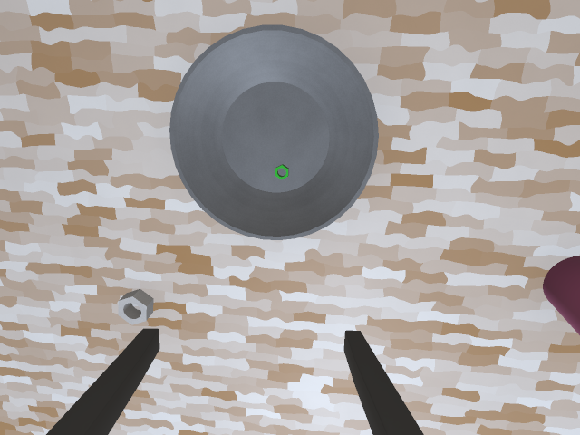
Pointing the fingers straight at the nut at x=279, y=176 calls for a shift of 0.012 metres to the right and 0.055 metres up.
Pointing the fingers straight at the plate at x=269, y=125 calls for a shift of 0.005 metres to the right and 0.092 metres up.
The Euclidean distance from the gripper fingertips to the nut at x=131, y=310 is 0.210 metres.
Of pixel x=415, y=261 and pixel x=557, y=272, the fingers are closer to pixel x=415, y=261.
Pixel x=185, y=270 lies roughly 0.170 metres from the fingertips.
